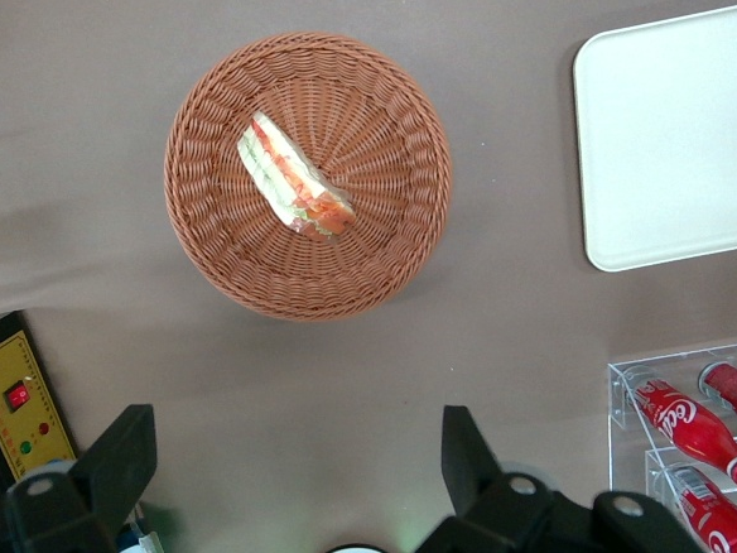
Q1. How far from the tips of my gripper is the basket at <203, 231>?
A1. Around 0.400 m, I'd say.

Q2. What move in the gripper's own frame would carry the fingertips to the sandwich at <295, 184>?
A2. 0.025 m left, 0.069 m up and 0.290 m forward in the hand's frame.

